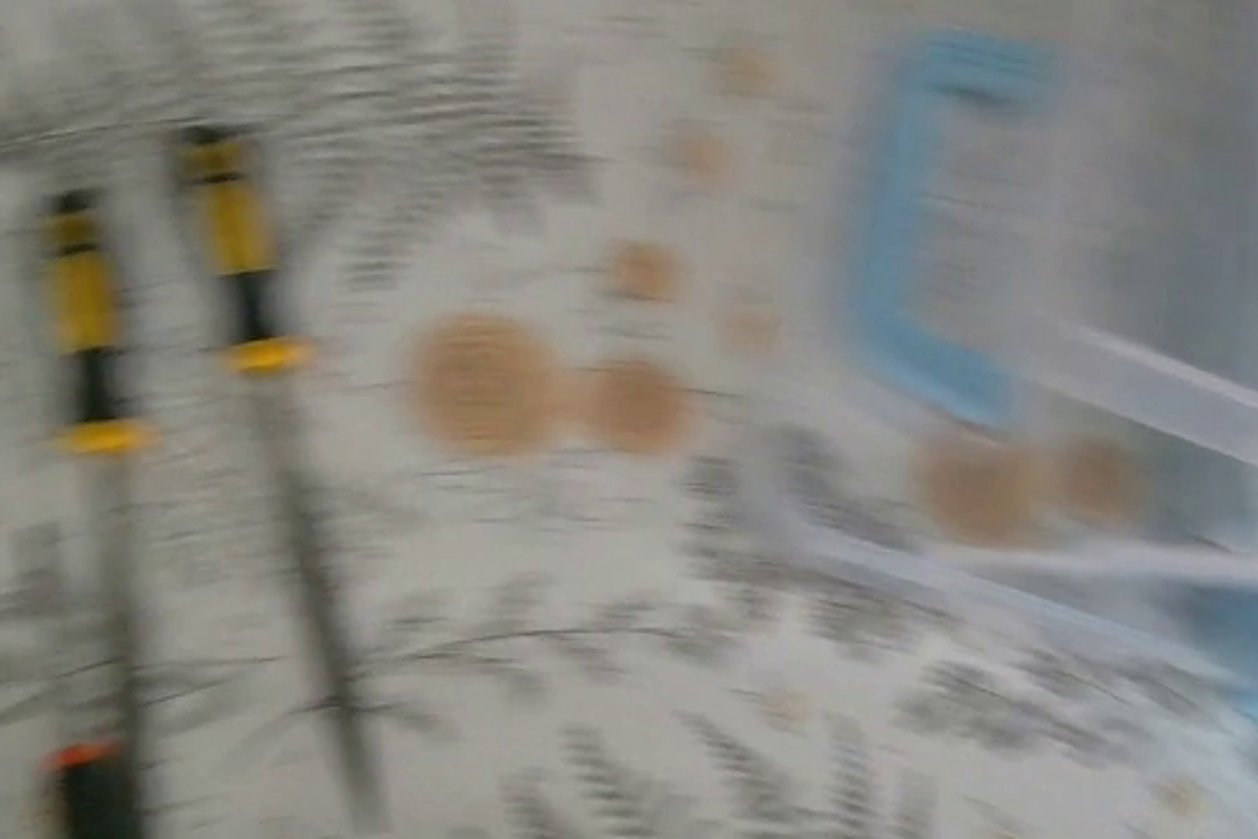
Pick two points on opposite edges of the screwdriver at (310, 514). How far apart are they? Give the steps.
True size ≈ 17.2 cm
Opposite edges: (208, 128), (380, 779)
Apparent size = sqrt((380 - 208)^2 + (779 - 128)^2) = 673 px
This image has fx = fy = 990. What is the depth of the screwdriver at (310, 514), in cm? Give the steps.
Distance from the camera = focal length * true size / apparent size = 990 * 17.2 / 673 = 25.3 cm
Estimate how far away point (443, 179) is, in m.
0.269
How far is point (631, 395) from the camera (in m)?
0.271
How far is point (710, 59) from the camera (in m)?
0.298
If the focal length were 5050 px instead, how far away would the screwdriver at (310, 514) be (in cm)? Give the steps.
Distance from the camera = focal length * true size / apparent size = 5050 * 17.2 / 673 = 129.1 cm
